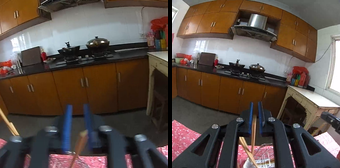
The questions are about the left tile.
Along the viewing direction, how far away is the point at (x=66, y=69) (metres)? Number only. 1.263
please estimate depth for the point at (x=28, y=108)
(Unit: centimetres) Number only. 158.3
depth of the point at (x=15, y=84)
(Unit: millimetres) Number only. 1439
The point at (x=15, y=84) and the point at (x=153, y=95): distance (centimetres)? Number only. 177.8
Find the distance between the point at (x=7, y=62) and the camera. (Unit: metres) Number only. 1.798
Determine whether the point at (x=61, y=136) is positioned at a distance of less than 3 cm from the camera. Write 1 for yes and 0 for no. 0
